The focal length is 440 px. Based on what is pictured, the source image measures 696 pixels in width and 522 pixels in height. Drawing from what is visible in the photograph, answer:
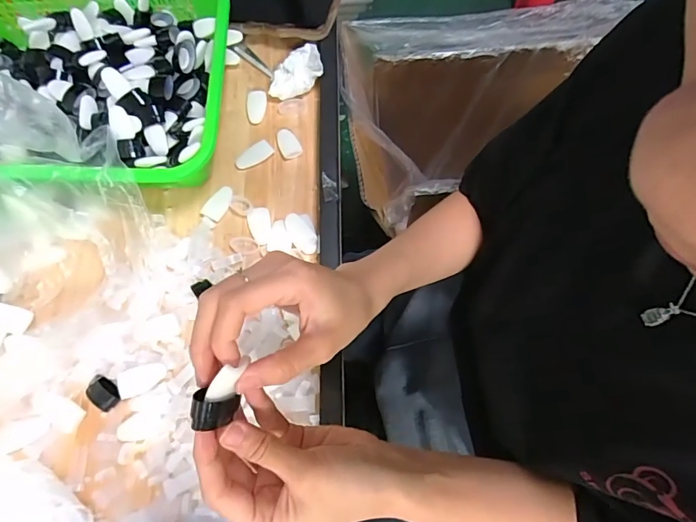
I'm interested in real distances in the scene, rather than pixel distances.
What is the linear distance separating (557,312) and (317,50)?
41.3cm

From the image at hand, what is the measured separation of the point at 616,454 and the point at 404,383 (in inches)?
10.55

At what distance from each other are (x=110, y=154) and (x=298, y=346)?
30.9 centimetres

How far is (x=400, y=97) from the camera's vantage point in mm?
728

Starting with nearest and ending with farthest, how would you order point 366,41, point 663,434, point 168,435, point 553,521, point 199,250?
1. point 663,434
2. point 553,521
3. point 168,435
4. point 199,250
5. point 366,41

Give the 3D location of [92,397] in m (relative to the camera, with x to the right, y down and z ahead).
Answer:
(-0.243, 0.130, 0.416)

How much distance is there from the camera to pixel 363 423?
0.509 metres

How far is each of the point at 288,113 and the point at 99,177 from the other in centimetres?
23.3

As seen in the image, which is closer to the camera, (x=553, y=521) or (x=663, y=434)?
(x=663, y=434)

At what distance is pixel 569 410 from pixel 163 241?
420 mm

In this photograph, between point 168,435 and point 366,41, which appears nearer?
point 168,435

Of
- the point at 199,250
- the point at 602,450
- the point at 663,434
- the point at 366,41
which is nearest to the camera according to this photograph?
the point at 663,434

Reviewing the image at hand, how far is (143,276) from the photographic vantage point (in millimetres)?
450

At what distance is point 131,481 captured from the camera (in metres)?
0.394

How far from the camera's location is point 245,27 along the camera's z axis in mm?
580

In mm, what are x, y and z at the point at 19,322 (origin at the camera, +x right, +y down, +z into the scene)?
(-332, 63, 443)

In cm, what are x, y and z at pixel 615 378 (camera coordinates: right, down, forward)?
(16.3, 7.1, 26.6)

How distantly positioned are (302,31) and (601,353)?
49.9 centimetres

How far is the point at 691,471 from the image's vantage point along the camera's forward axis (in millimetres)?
229

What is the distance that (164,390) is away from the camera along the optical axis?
0.420 metres

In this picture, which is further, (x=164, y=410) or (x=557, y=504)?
(x=164, y=410)

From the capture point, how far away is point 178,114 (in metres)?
0.480

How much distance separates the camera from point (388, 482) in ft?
0.897
